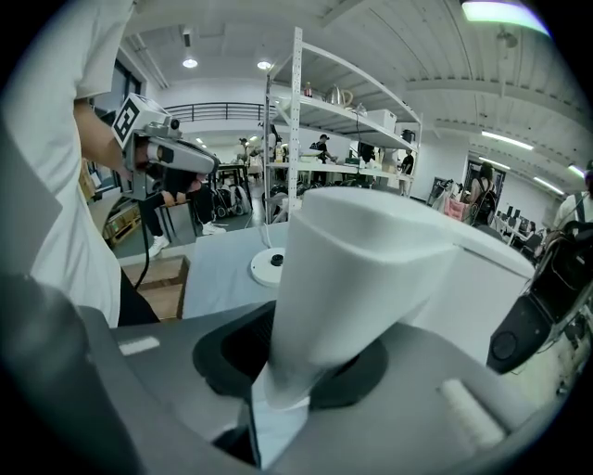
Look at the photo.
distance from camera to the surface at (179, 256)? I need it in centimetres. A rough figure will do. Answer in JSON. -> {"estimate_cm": 124}
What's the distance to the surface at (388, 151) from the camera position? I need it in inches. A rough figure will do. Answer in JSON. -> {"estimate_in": 72}
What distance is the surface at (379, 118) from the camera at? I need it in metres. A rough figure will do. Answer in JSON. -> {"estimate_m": 1.02}
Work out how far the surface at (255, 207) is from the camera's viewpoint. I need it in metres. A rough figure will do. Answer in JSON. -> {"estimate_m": 2.42}
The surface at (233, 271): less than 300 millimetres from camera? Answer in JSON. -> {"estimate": false}
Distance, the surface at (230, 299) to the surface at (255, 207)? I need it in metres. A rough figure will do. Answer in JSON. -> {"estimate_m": 2.29}
